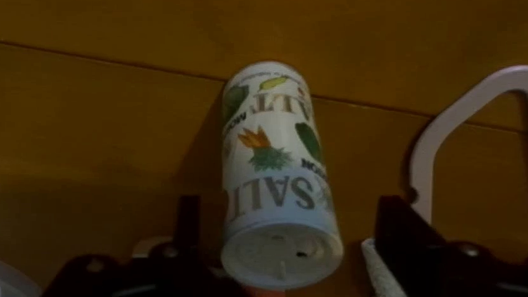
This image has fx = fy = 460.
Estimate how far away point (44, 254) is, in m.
0.307
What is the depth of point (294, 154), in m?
0.166
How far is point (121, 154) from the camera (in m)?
0.248
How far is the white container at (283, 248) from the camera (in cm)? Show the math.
True size ≈ 3.7 cm
Edge pixels: (223, 175), (326, 175)
Apparent size = 326 - 223 = 103 px
Distance = focal length · true size / apparent size = 460 · 3.7 / 103 = 16.5 cm
